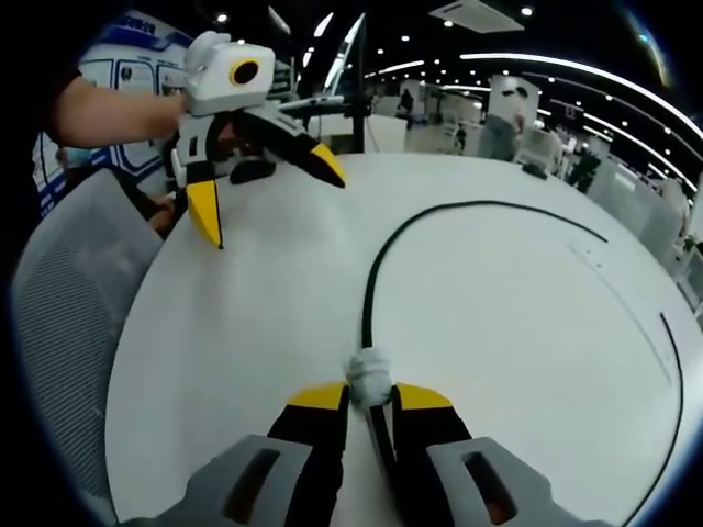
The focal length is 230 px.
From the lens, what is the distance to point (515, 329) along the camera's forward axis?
0.147 metres

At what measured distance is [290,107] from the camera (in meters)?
0.408

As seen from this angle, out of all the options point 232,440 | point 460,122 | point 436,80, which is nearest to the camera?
point 232,440

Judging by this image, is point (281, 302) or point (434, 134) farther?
point (434, 134)

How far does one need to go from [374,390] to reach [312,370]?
45 mm

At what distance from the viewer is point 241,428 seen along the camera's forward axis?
97mm

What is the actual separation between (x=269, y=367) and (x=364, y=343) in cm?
6.2

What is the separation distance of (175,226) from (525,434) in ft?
1.556

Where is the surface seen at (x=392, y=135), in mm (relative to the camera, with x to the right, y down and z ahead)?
(263, -1100, 1629)

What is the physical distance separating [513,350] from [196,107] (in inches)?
12.17

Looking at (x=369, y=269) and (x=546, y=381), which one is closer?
(x=546, y=381)

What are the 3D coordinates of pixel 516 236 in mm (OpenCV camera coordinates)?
(204, -47, 251)

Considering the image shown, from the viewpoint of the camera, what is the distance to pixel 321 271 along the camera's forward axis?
0.650 ft

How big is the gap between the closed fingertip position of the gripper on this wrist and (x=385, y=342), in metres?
0.030

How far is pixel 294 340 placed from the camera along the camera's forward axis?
146 mm

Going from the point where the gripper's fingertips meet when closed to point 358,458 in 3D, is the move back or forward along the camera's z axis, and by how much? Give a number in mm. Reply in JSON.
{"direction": "back", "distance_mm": 35}

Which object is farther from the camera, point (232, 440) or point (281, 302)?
point (281, 302)

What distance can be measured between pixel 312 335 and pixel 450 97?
6.148m

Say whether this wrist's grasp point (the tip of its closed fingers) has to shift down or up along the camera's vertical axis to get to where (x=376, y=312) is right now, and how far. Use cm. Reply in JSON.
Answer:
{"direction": "up", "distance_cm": 3.3}

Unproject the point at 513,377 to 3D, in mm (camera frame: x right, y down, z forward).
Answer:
(102, 70, 119)

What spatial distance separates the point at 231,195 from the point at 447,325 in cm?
38.8

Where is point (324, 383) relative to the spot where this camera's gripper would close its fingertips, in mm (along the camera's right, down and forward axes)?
(-25, 3, -1)

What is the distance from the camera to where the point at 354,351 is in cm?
14.1

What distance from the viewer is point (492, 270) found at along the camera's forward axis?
0.654ft

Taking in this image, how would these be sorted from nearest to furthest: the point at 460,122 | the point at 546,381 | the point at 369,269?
the point at 546,381 < the point at 369,269 < the point at 460,122

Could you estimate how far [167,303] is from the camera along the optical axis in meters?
0.164

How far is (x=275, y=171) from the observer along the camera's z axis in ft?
1.431
